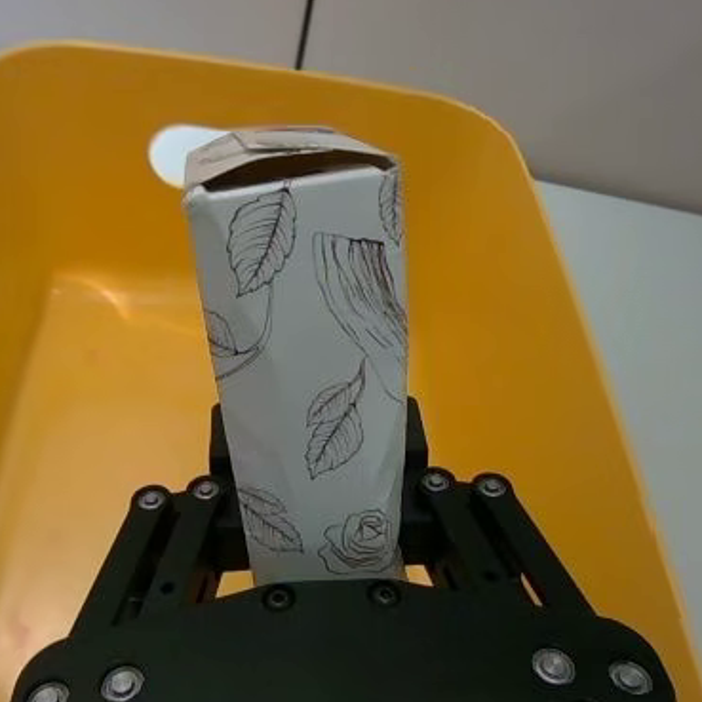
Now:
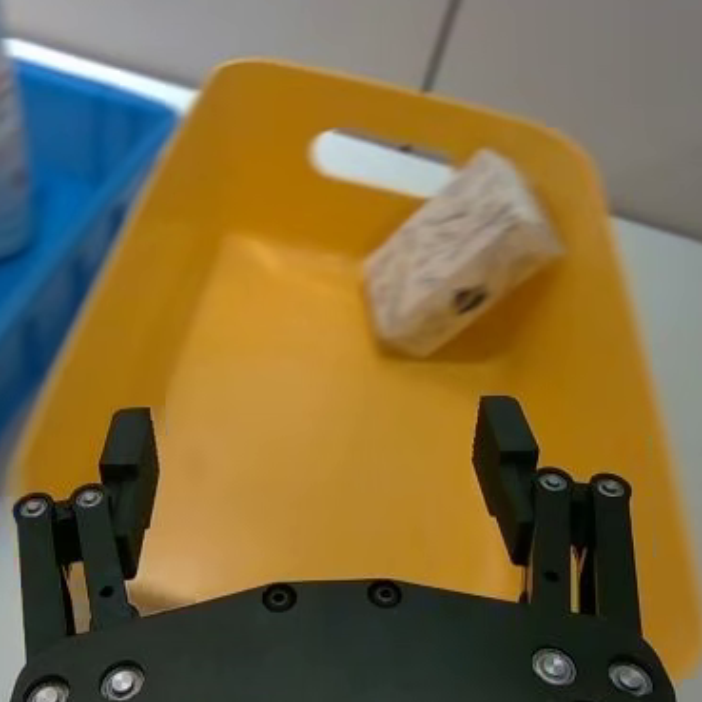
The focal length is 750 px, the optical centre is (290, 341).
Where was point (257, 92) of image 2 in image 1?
[59, 85]
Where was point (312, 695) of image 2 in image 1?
on the gripper
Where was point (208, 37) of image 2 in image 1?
[19, 6]
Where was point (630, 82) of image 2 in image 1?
[543, 22]
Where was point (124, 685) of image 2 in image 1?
on the gripper
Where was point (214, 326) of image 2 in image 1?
[46, 409]
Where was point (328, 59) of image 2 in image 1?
[174, 23]
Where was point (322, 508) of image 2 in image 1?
hidden
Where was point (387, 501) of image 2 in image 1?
hidden
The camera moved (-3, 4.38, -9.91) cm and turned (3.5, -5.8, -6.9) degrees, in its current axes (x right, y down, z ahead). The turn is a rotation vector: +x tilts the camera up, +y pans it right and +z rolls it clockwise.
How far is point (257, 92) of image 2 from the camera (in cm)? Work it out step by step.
Same point in image 1: (59, 85)
Lens distortion: small
Without the rotation = (59, 85) rotated by (-3.5, 5.8, 6.9) degrees = (171, 120)
Parallax in x = 171 - 257 = -86 px
Pixels from centre = 171 - 290 = -119 px
Depth = (focal length * move right - pixels from centre * move ahead) / parallax = (750 * (-3) - (-119) * (-9.91)) / (-86) = (-2250 - 1179.29) / (-86) = -3429.29 / (-86) = 39.9 cm
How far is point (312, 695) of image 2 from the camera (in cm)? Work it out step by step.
Same point in image 1: it moves with the camera, so can't triangulate
Depth ≈ 10.3 cm
